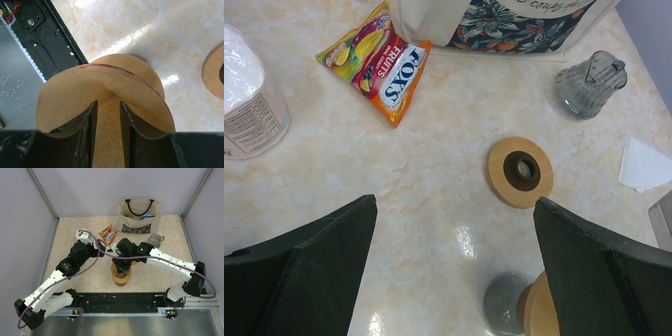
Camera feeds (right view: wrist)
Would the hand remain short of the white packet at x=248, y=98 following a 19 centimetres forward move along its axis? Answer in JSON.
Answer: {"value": false}
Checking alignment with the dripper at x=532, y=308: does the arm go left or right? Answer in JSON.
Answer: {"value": "right"}
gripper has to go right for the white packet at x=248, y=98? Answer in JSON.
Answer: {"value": false}
